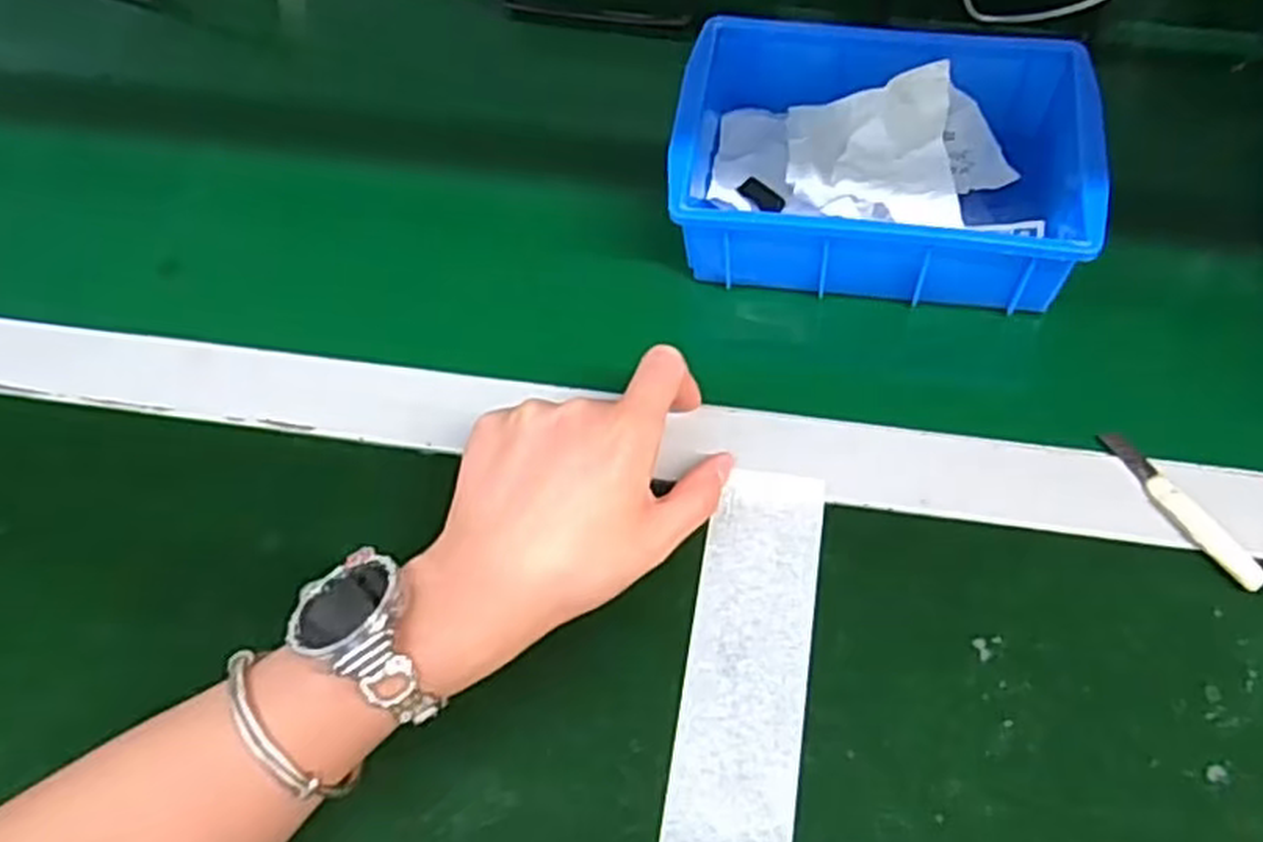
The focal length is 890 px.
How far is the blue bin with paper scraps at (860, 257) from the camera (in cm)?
45.8
